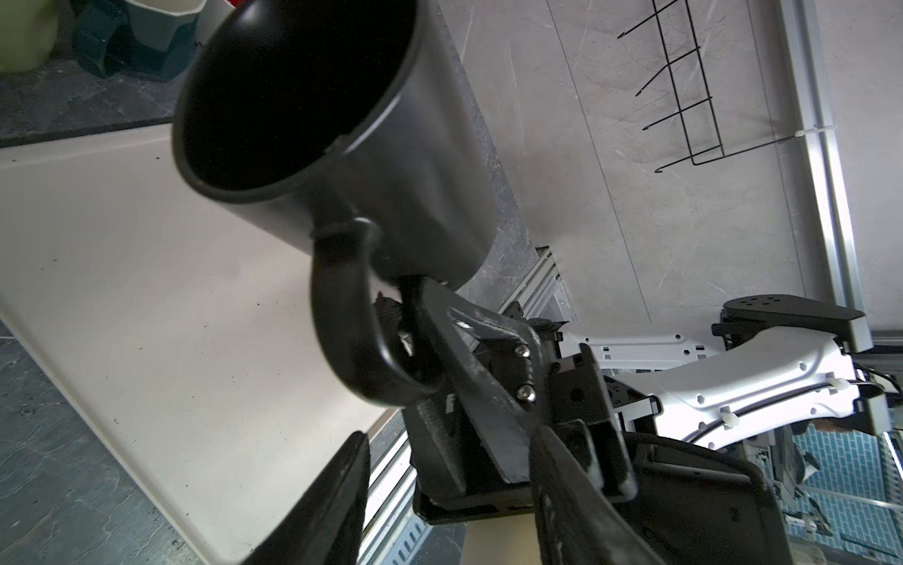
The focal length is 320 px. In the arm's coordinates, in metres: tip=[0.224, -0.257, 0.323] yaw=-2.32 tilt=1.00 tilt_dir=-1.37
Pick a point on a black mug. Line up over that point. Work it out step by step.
Black mug: pixel (371, 179)
Going straight down, the gripper lands at: (234, 394)
Offset right in the picture ≈ -0.042 m, ignoring height (the point only appears right of the landing spot because of the viewpoint)
Offset up in the picture ≈ 0.060 m
Picture right, in the arm's axes = (cos(yaw), sin(yaw)) = (cos(-2.32), sin(-2.32)) = (-0.681, -0.732)
Picture up, in the arm's axes = (-sin(yaw), cos(yaw)) = (0.732, -0.681)
Move = offset right × picture right + offset up × picture up = -0.042 × (-0.681, -0.732) + 0.060 × (0.732, -0.681) = (0.073, -0.010) m
New position = tip + move = (0.224, -0.257) + (0.073, -0.010) = (0.297, -0.267) m
Distance to move = √(0.073² + (-0.010)²) = 0.074 m
Lined up before the move (within 0.02 m)? 0.074 ≥ 0.02, so no
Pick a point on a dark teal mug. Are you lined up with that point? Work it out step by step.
Dark teal mug: pixel (136, 36)
Going straight down, the gripper lands at: (234, 394)
Offset right in the picture ≈ -0.121 m
Offset up in the picture ≈ 0.252 m
Picture right, in the arm's axes = (cos(yaw), sin(yaw)) = (cos(-2.32), sin(-2.32)) = (-0.681, -0.732)
Picture up, in the arm's axes = (-sin(yaw), cos(yaw)) = (0.732, -0.681)
Move = offset right × picture right + offset up × picture up = -0.121 × (-0.681, -0.732) + 0.252 × (0.732, -0.681) = (0.267, -0.083) m
New position = tip + move = (0.224, -0.257) + (0.267, -0.083) = (0.491, -0.340) m
Distance to move = √(0.267² + (-0.083)²) = 0.280 m
Lined up (within 0.02 m)? 0.280 ≥ 0.02, so no
